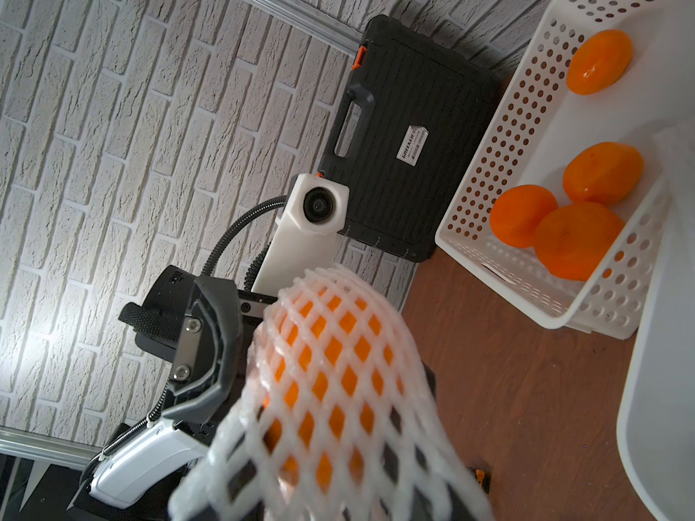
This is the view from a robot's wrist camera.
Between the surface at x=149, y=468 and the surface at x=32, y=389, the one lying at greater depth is the surface at x=32, y=389.
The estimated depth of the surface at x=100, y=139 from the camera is 556 mm.
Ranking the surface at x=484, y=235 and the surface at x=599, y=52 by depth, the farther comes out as the surface at x=484, y=235.
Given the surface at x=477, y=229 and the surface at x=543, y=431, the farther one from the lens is the surface at x=477, y=229.
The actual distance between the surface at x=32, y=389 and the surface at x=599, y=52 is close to 1099 mm.
